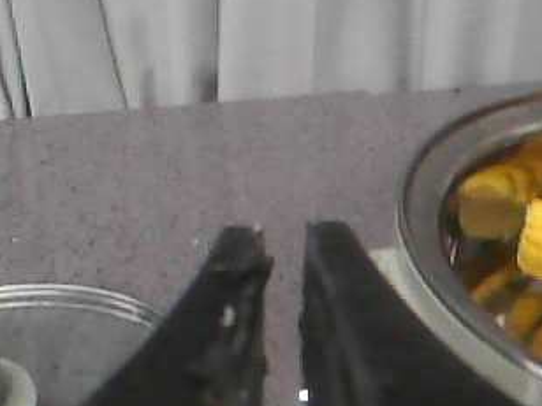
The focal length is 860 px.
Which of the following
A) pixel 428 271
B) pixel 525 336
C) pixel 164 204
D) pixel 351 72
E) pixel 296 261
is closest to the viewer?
pixel 428 271

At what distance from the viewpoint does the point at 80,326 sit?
19.83 inches

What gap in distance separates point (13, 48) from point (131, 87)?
0.327 feet

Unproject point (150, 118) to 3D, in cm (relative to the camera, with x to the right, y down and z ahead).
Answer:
(-9.8, -6.8, 70.4)

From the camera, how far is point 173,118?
70.3 centimetres

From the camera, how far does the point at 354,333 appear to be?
86mm

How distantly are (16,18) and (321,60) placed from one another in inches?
9.71

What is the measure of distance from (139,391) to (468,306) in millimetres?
234

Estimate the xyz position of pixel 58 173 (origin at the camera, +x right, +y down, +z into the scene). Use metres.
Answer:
(-0.155, -0.022, 0.639)

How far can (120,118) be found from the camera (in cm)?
70.6

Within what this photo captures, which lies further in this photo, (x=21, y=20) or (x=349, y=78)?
(x=349, y=78)

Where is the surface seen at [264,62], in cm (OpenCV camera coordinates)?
(-0.5, -11.6, 71.2)

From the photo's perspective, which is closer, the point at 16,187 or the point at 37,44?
the point at 16,187

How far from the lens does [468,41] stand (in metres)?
0.719

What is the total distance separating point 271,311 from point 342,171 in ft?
0.518

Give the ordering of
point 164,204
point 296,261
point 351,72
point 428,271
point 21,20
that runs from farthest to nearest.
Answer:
1. point 351,72
2. point 21,20
3. point 164,204
4. point 296,261
5. point 428,271

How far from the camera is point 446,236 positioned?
0.355 meters

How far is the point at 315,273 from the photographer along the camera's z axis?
10.6 centimetres

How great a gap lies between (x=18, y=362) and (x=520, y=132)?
0.287 m

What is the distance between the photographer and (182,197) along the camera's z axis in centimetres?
60.8

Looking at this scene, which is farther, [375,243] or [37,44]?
[37,44]

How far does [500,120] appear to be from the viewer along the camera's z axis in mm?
411
